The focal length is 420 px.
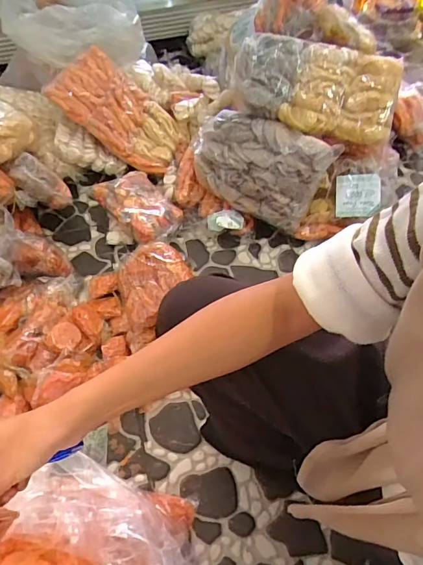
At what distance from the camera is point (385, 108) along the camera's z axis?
80.7 centimetres

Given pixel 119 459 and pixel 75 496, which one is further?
pixel 119 459

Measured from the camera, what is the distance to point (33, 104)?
1.03m

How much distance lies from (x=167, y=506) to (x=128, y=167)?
2.433 ft

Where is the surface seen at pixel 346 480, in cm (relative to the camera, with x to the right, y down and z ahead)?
(14.1, 20.7, 44.1)

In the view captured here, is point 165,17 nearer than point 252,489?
No

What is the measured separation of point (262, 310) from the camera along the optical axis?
367mm

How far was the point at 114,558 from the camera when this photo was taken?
51.2 cm

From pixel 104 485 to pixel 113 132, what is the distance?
0.74 m

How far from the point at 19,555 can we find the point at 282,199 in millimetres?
721

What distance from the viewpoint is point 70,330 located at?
76.8cm

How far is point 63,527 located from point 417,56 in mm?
1367

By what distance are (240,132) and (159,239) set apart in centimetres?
26.6

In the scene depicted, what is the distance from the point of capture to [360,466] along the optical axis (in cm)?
42.5

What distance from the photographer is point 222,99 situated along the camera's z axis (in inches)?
37.12

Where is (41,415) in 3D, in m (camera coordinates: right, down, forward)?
(-0.133, 0.104, 0.330)

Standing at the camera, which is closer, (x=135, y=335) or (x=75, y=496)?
(x=75, y=496)

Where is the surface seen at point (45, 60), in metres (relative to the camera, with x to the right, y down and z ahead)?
(-0.380, -0.507, 0.963)

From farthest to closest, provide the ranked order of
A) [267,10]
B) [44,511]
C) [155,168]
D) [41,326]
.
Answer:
1. [155,168]
2. [267,10]
3. [41,326]
4. [44,511]

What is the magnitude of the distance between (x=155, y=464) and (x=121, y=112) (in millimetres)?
760

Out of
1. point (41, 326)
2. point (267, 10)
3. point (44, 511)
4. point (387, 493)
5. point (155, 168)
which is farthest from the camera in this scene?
point (155, 168)

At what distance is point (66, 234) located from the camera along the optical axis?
3.169 feet

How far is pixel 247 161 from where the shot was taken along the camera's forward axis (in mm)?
851
